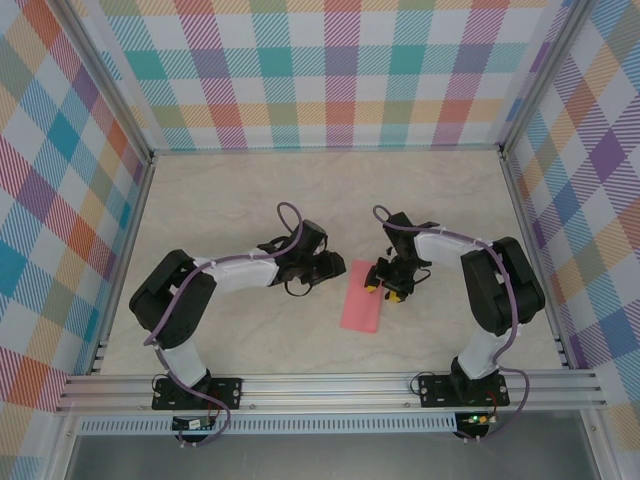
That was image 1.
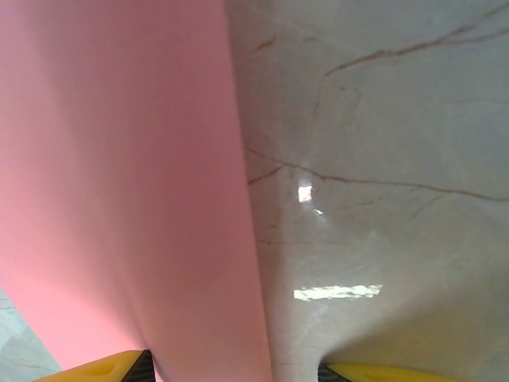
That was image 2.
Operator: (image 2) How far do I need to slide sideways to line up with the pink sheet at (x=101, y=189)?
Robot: left: 0.025 m
